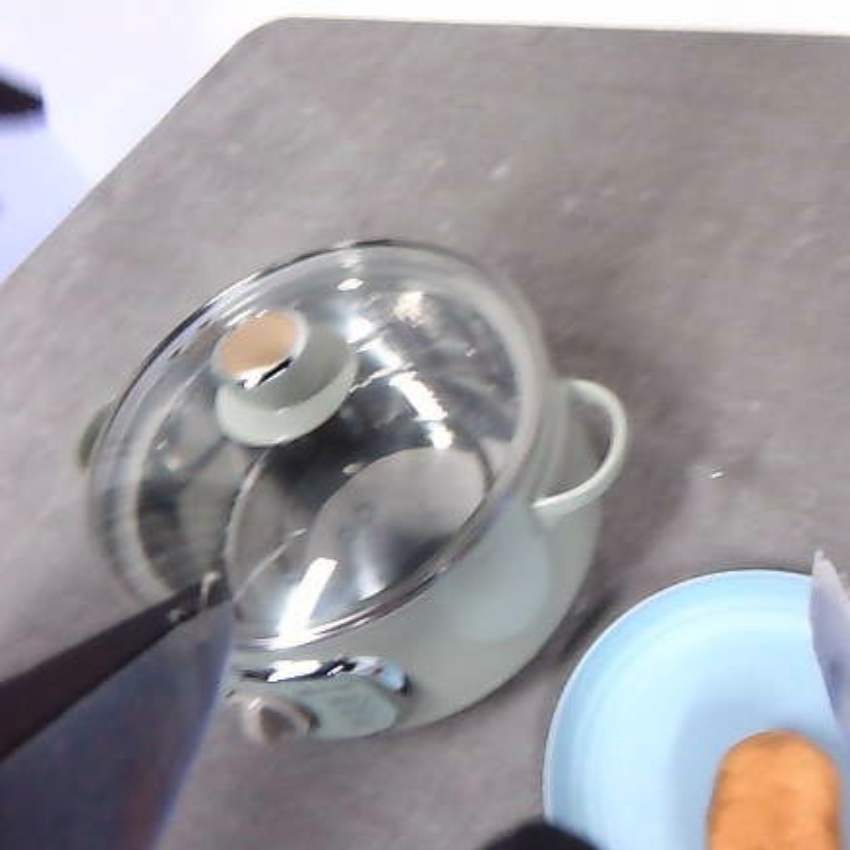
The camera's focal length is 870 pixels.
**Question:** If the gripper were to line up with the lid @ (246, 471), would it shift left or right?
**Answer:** Left

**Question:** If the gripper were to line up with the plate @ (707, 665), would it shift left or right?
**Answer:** Right

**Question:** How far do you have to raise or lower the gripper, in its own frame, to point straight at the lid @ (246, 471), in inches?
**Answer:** Down by 4.2 inches

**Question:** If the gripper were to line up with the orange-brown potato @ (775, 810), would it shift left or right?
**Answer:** Right

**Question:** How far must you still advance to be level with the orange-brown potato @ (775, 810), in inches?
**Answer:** 6.4 inches

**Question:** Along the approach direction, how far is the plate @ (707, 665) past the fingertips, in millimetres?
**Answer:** 231 millimetres

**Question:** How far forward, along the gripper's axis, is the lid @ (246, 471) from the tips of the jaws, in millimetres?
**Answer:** 292 millimetres

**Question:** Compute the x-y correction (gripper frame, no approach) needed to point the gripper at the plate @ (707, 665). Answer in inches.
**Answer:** Right by 3.4 inches and down by 7.2 inches

